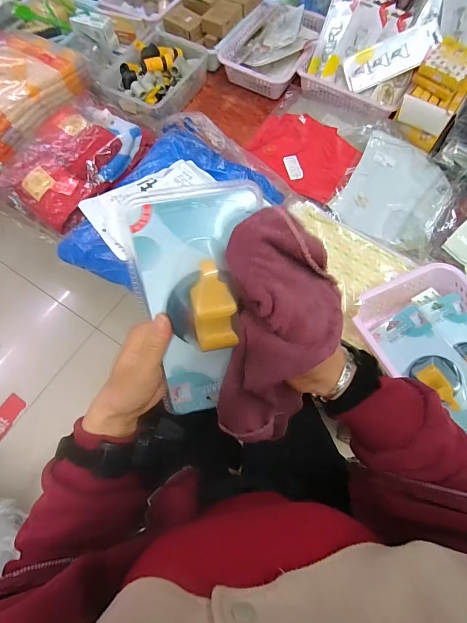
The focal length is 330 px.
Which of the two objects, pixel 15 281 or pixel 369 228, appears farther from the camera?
pixel 15 281

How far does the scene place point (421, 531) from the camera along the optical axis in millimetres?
299

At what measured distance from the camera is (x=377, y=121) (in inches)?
34.85

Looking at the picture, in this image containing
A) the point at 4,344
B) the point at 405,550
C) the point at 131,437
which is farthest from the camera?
the point at 4,344

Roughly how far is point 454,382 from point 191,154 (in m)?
0.691

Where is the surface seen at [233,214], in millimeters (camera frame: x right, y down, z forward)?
(0, -76, 258)

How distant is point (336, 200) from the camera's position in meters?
0.799

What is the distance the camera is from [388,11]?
0.837m

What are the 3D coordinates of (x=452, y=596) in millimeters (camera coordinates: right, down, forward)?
(130, 170, 197)

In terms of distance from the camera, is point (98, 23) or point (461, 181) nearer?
point (461, 181)

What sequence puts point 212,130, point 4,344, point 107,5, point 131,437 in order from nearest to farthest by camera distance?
point 131,437 → point 212,130 → point 107,5 → point 4,344

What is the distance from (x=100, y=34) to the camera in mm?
892

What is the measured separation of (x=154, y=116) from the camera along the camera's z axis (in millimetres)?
850

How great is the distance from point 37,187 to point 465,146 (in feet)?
3.236

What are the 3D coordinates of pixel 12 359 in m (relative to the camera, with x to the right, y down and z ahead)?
(-0.801, 0.174, 1.201)

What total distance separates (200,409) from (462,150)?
0.890 meters

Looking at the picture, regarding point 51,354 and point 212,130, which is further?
point 51,354

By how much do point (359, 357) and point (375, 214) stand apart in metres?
0.600

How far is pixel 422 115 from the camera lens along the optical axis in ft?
2.622

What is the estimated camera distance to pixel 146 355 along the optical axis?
0.930 ft

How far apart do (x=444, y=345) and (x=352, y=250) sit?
0.814 feet

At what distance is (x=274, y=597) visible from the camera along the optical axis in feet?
0.710

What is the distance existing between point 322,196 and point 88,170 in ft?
1.814
